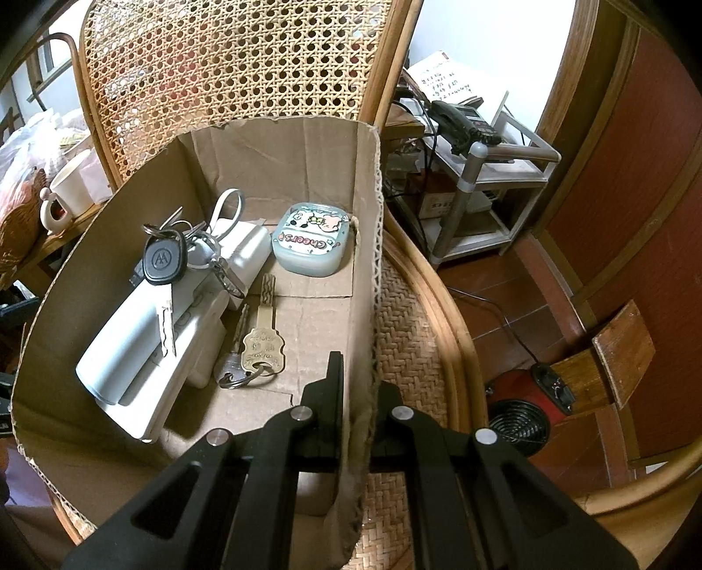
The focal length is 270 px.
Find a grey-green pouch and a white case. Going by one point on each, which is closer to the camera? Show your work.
Grey-green pouch: at (311, 244), depth ≈ 19.3 cm
White case: at (175, 316), depth ≈ 13.2 cm
Comparison: 13.2 < 19.3
Closer to the camera: white case
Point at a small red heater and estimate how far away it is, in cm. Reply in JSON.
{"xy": [526, 404], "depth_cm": 41.3}
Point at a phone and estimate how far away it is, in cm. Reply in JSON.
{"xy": [465, 125], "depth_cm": 45.4}
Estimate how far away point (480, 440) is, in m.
0.06
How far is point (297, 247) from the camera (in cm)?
19.3
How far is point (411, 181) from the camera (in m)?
0.73
